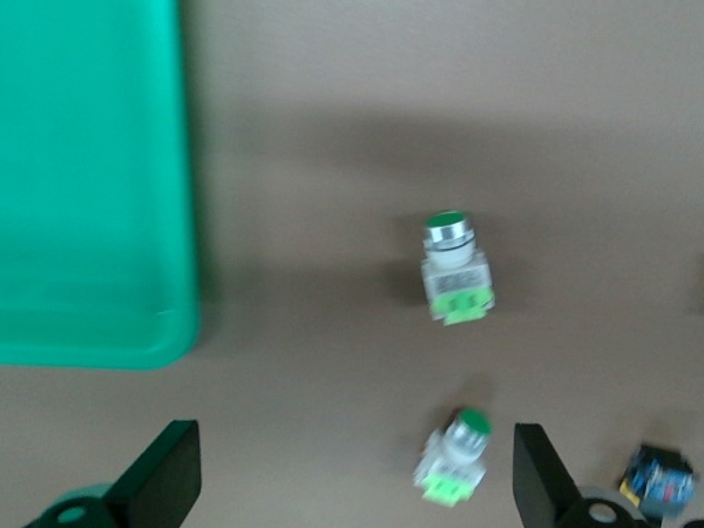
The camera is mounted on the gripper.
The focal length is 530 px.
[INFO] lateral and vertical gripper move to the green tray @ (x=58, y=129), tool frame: Left 0.188 m and up 0.110 m.
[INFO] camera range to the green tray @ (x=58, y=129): 0.314 m.
